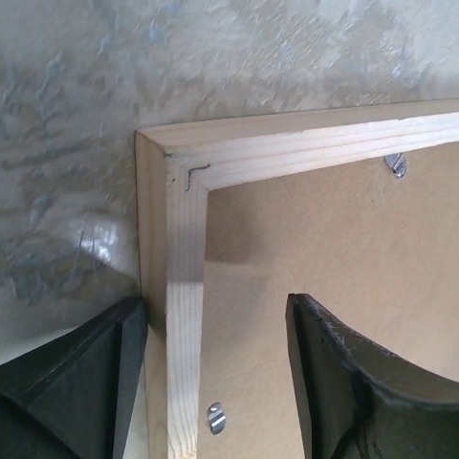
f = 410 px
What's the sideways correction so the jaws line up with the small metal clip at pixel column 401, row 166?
8.6 cm right, approximately.
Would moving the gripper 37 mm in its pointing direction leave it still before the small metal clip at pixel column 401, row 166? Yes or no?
yes
